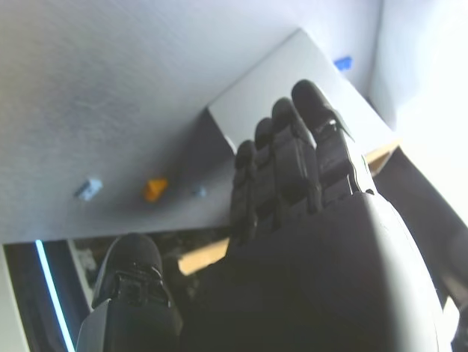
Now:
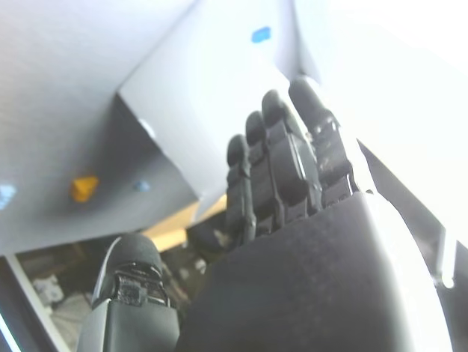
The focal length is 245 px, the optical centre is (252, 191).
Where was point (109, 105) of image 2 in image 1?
[197, 118]
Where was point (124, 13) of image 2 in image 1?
[232, 39]
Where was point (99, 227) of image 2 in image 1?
[155, 224]
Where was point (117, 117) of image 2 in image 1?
[201, 129]
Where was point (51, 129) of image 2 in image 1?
[146, 135]
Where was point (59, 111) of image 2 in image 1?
[156, 120]
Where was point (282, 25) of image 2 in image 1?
[362, 54]
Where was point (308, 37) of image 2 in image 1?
[387, 67]
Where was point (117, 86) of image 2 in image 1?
[208, 102]
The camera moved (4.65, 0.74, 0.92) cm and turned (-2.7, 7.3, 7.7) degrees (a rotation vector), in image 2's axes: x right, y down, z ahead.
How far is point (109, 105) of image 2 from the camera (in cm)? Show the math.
Match in image 1: (197, 118)
Lens distortion: small
With the camera's turn undone = (197, 118) rotated by (2.7, -7.3, -7.7) degrees = (151, 113)
Disparity in x = 151 − 109 = 42 px
Pixels from centre = 151 − 252 = -101 px
Depth = (focal length × move right − pixels from centre × move ahead) / disparity = (245 × 4.65 − (-101) × 0.92) / 42 = (1139.25 − (-92.92)) / 42 = 1232.17 / 42 = 29.3 cm
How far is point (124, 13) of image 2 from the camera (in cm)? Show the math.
Match in image 1: (232, 39)
Lens distortion: small
With the camera's turn undone = (232, 39) rotated by (2.7, -7.3, -7.7) degrees = (177, 25)
Disparity in x = 177 − 124 = 53 px
Pixels from centre = 177 − 252 = -75 px
Depth = (focal length × move right − pixels from centre × move ahead) / disparity = (245 × 4.65 − (-75) × 0.92) / 53 = (1139.25 − (-69)) / 53 = 1208.25 / 53 = 22.8 cm
